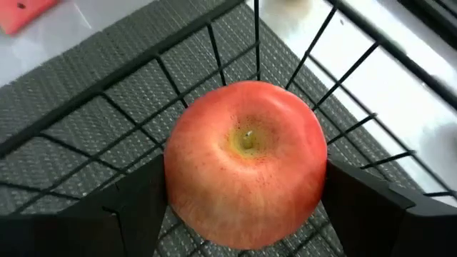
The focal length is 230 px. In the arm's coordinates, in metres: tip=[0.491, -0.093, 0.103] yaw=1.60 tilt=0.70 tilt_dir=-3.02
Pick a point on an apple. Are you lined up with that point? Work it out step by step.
Apple: at (245, 153)
Spot straight below the gripper: (250, 165)
Gap right in the picture ≈ -0.002 m
Gap up in the picture ≈ 0.000 m
Picture right, in the arm's axes = (cos(yaw), sin(yaw)) = (cos(1.60), sin(1.60)) = (-0.029, 1.000)
Picture up, in the arm's axes = (-sin(yaw), cos(yaw)) = (-1.000, -0.029)
Move = gap right × picture right + gap up × picture up = -0.002 × (-0.029, 1.000) + 0.000 × (-1.000, -0.029) = (0.000, -0.002) m
Target = tip + move = (0.491, -0.093) + (0.000, -0.002) = (0.491, -0.095) m
Distance to move = √(0.000² + (-0.002)²) = 0.002 m
Lined up (within 0.02 m)? 0.002 < 0.02, so yes
